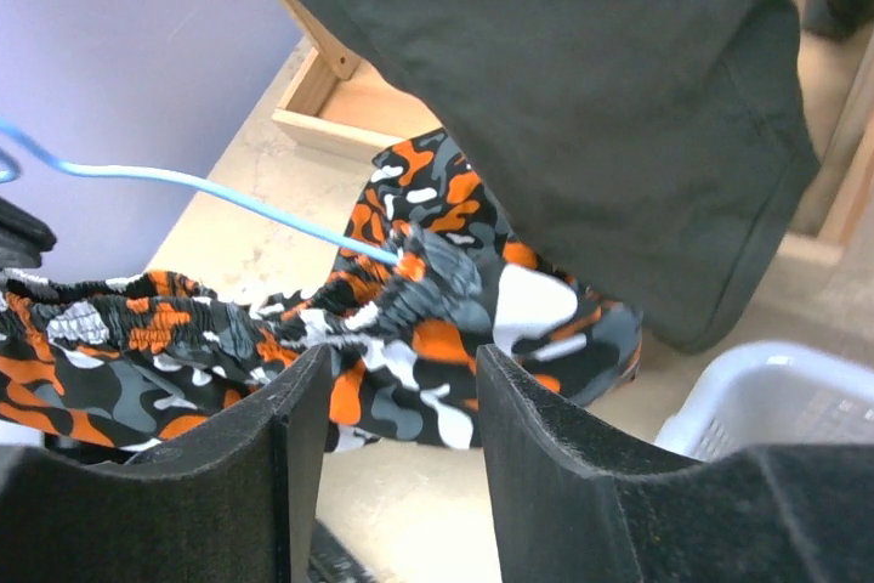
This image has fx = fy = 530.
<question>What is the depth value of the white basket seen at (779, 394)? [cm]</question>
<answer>29.0cm</answer>
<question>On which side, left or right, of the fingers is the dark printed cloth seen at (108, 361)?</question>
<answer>left</answer>
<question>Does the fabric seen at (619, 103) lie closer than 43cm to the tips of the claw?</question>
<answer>yes</answer>
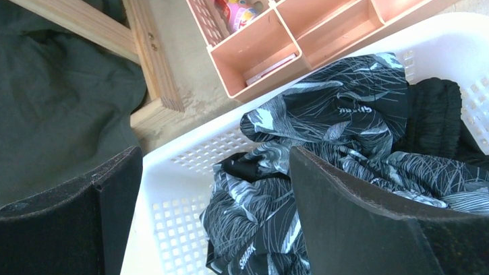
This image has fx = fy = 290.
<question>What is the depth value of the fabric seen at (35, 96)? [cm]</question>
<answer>36.2cm</answer>
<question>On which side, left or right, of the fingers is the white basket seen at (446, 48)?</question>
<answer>right</answer>
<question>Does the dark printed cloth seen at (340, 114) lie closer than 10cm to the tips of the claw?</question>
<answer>no</answer>
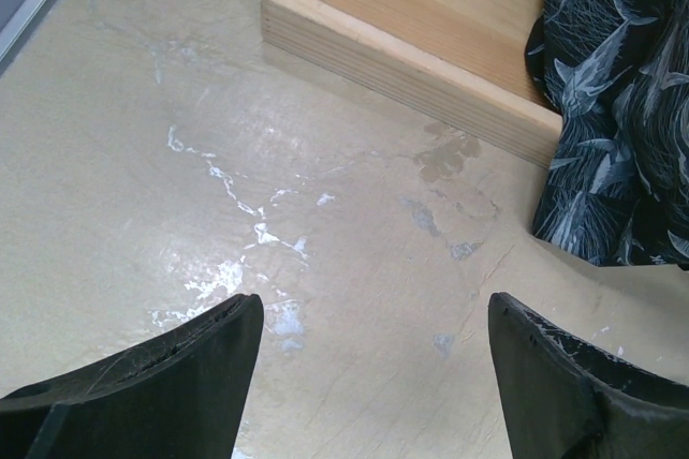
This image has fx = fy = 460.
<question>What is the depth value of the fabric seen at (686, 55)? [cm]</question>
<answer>26.1cm</answer>
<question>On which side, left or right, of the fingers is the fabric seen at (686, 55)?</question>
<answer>right</answer>
